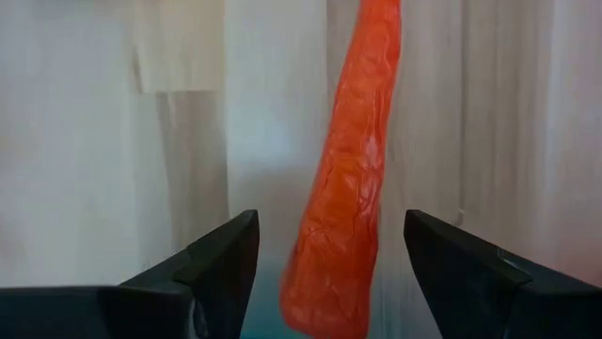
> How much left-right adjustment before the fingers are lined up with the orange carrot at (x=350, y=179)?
Right: 0.4 centimeters
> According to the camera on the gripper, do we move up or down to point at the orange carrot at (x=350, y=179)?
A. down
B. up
B.
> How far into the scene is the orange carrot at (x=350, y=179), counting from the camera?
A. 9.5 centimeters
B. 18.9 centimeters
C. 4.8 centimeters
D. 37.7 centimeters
A.
